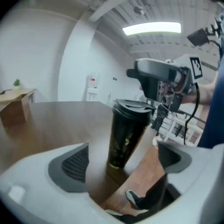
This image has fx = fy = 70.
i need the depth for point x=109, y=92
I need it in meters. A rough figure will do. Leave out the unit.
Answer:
2.27
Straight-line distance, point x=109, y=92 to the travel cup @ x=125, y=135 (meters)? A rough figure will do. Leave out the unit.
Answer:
2.28
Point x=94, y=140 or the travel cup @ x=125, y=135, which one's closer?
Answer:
travel cup @ x=125, y=135
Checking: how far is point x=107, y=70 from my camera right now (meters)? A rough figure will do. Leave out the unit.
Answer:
1.87
